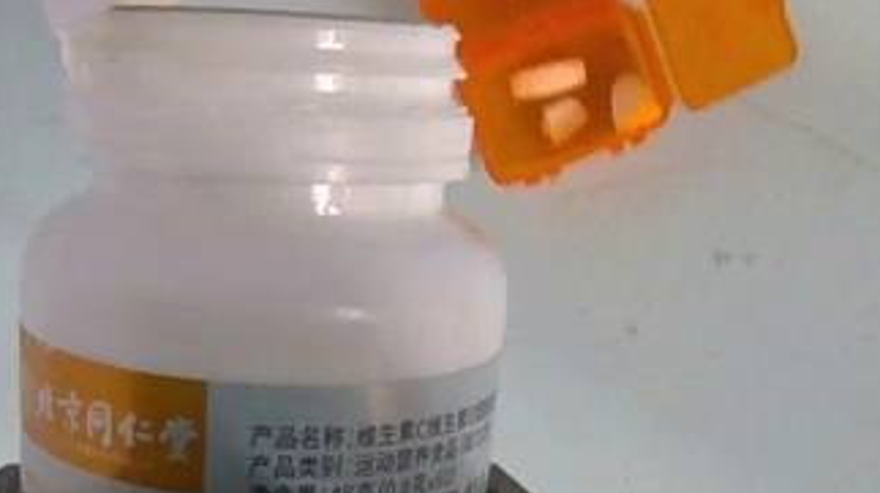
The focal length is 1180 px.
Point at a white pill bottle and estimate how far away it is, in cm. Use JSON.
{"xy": [262, 292], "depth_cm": 10.2}
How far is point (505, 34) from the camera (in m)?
0.24
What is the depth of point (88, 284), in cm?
10.7
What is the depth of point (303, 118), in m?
0.10
